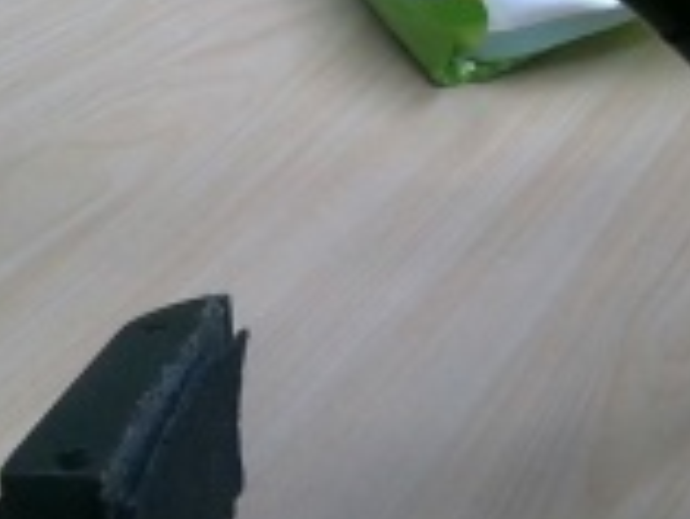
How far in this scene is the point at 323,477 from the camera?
213mm

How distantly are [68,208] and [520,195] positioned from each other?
0.13 meters

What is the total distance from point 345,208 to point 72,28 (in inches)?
5.09

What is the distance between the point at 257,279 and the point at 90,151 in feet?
0.24

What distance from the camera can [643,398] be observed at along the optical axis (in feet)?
0.76

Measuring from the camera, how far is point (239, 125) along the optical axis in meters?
0.31

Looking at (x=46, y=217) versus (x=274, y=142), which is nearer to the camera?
(x=46, y=217)

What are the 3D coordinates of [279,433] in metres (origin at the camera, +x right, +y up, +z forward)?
(-0.015, -0.040, 0.221)

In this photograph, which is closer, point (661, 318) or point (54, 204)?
point (661, 318)

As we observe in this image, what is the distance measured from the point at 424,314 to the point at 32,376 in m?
0.10

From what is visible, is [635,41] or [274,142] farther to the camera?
[635,41]

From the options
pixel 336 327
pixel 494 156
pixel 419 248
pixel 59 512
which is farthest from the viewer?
pixel 494 156

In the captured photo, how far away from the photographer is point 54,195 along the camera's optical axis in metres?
0.28

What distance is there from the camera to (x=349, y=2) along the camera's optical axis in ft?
1.19

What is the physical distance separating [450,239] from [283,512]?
98mm

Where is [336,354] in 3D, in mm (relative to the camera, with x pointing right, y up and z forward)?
(-2, -24, 239)

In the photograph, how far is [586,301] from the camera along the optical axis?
25.4 centimetres

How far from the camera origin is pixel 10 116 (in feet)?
1.00

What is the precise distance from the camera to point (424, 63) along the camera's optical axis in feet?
1.07

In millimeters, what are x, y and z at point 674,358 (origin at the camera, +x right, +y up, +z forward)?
(86, -26, 240)

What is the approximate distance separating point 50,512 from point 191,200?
21.5cm

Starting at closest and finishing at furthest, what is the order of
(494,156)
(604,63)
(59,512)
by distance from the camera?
(59,512), (494,156), (604,63)

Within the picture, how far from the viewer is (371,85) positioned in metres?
0.33
